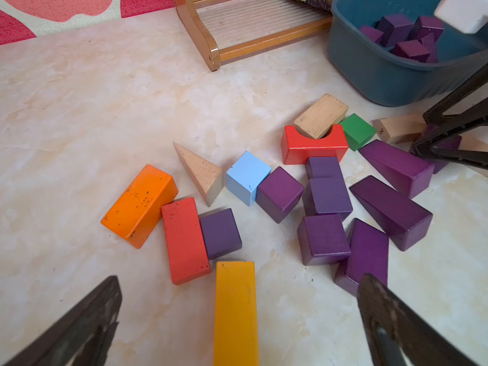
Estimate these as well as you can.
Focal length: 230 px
Suppose the purple brick at pixel [404, 220] slid a tiny bit left within the picture. Would its on-screen distance from the yellow block at pixel [237, 334] grow? no
Filling the blank in 'the yellow block at pixel [237, 334] is to the ___ of the purple brick at pixel [404, 220]', which word makes it false, left or right? right
Imagine arms parked at each side of the frame. Which arm, right or left, would need to stretch less to reach the teal storage bin at pixel [394, 80]? right
